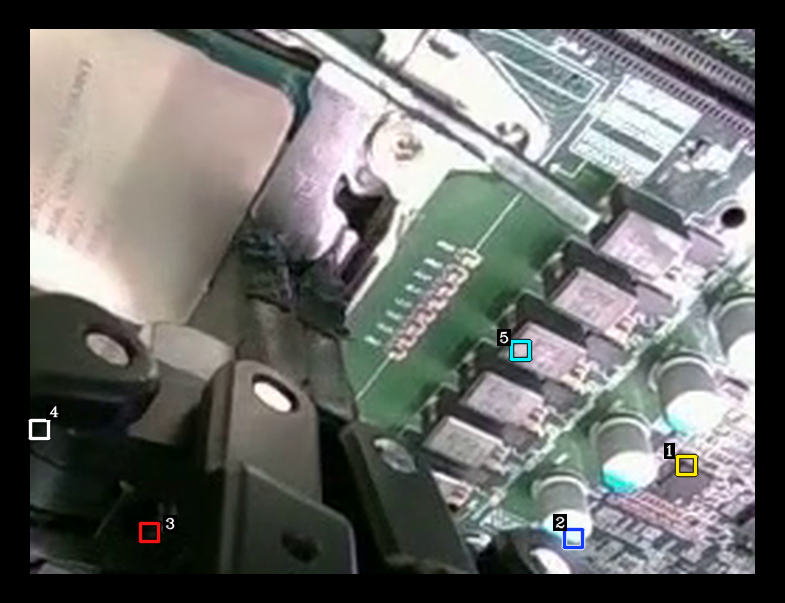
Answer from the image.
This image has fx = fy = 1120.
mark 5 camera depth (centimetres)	16.3
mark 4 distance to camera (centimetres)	10.0
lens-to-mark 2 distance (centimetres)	18.3
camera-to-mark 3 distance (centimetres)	10.5
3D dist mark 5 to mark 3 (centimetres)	7.3
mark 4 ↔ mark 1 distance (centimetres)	11.5
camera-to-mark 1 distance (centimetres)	18.4
